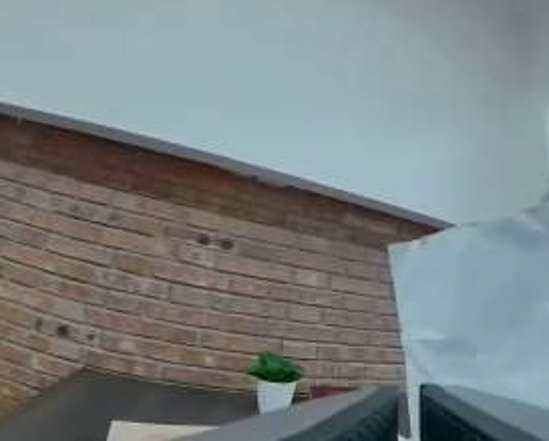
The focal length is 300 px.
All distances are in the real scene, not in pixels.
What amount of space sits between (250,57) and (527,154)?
116.9 centimetres

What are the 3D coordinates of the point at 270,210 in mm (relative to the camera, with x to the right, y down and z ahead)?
(-14, -34, 1072)

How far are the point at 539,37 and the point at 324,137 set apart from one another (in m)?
1.44

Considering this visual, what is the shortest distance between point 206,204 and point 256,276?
0.929 ft

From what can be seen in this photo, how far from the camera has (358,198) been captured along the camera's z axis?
98.8cm

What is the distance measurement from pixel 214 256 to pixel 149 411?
1.575 feet

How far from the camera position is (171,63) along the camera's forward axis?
991 millimetres

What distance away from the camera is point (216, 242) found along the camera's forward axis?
3.394ft

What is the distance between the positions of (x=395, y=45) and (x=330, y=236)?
2.756 ft

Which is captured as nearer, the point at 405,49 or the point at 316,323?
the point at 316,323

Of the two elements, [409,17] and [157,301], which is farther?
[409,17]

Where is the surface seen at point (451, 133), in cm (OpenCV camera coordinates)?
(68.1, -37.4, 106.5)

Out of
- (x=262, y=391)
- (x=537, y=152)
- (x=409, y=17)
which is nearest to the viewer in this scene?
(x=262, y=391)

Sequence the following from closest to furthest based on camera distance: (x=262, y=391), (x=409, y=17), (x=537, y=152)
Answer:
(x=262, y=391) < (x=537, y=152) < (x=409, y=17)

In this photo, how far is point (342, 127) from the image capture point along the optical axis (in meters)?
1.01

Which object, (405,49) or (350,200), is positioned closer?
(350,200)

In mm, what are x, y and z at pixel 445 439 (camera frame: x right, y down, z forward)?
(46, 68, 68)

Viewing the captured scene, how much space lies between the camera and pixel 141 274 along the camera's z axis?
994 mm

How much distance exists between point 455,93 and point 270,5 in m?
0.83

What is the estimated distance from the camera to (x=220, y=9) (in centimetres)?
105.4

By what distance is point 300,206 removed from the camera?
1087 millimetres

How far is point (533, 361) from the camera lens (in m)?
0.15

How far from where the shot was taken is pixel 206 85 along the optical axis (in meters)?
0.99
